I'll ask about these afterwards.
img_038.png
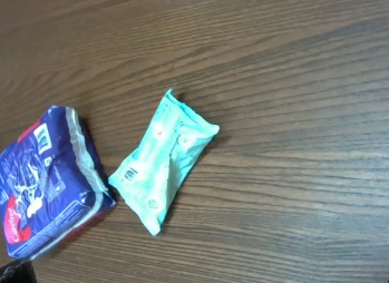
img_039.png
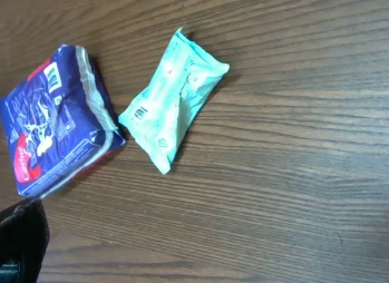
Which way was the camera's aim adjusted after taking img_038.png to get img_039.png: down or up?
down
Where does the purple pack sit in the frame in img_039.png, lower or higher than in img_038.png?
higher
